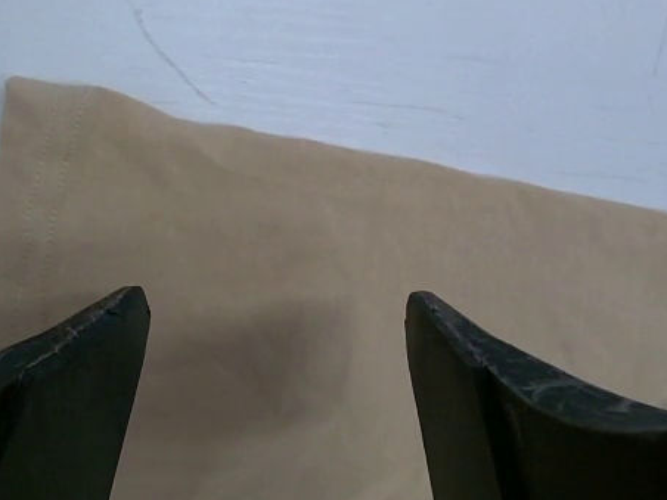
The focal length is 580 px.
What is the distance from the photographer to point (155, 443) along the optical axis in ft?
0.569

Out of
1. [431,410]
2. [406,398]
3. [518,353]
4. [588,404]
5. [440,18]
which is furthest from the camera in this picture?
[440,18]

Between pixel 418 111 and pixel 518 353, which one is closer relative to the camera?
pixel 518 353

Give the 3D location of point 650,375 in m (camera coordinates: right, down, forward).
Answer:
(0.125, 0.050, 0.238)

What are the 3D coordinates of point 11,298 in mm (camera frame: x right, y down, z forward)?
(-95, 14, 164)

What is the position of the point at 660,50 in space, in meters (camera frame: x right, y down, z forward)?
(0.144, -0.088, 0.262)

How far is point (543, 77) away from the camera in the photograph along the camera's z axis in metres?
0.239

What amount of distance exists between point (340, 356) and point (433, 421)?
75 millimetres

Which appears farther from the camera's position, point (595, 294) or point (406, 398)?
point (595, 294)

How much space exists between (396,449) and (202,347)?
75mm

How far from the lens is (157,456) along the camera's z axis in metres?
0.173

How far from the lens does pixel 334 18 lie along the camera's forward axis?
21.1cm

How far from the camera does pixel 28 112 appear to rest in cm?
17.2

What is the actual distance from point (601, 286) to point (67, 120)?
20.6 cm

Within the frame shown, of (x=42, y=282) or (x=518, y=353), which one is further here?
(x=42, y=282)

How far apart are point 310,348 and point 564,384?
11.4 centimetres

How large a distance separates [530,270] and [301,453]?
10.9 centimetres

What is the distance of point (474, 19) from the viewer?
23.1 centimetres

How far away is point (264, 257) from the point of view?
192 millimetres

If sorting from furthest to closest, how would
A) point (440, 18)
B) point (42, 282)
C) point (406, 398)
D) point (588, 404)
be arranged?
point (440, 18), point (406, 398), point (42, 282), point (588, 404)

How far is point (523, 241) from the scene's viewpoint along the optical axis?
0.741ft

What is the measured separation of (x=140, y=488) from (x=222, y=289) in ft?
0.211

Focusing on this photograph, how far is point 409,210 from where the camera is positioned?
212mm
